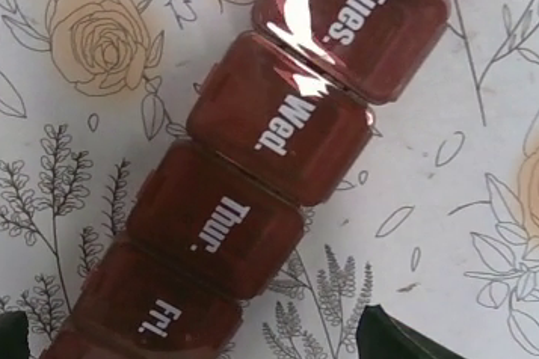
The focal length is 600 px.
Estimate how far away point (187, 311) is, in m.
0.151
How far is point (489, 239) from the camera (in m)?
0.172
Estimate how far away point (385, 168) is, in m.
0.165
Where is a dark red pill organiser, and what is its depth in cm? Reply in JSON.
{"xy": [351, 14], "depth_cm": 12.9}
